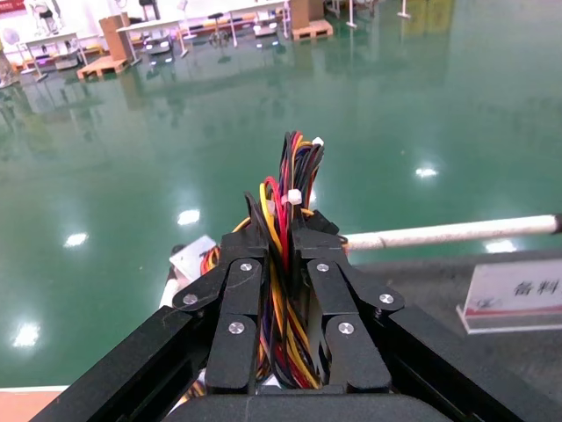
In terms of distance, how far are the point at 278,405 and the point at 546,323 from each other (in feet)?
1.986

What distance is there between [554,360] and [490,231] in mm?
193

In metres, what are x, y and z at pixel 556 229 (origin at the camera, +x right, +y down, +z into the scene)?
(0.418, 0.029, 0.615)

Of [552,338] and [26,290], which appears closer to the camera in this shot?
[552,338]

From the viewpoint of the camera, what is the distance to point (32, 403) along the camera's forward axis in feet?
1.553

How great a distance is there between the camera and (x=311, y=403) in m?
0.067

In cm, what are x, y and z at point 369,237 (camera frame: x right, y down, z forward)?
(14.0, 4.3, 62.9)

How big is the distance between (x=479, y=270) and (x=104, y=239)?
2.161 m

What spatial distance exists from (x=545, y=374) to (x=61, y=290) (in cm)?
203.6

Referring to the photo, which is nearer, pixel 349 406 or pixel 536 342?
pixel 349 406

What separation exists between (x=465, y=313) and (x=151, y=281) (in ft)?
5.300

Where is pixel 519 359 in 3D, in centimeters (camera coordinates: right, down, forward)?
(30.2, 18.9, 50.7)

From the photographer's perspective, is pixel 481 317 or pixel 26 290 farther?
pixel 26 290

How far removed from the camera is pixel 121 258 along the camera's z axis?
6.748 feet

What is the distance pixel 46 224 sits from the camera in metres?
2.437

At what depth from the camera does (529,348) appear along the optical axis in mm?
517

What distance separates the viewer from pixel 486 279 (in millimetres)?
521

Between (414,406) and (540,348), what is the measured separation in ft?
1.848

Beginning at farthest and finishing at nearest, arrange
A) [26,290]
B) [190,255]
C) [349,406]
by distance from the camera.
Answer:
[26,290], [190,255], [349,406]

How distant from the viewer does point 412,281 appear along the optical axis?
2.075 ft

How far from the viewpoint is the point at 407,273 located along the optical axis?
0.649 metres

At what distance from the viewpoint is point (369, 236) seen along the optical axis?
631 mm

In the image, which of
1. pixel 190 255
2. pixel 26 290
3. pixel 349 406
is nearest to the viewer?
pixel 349 406
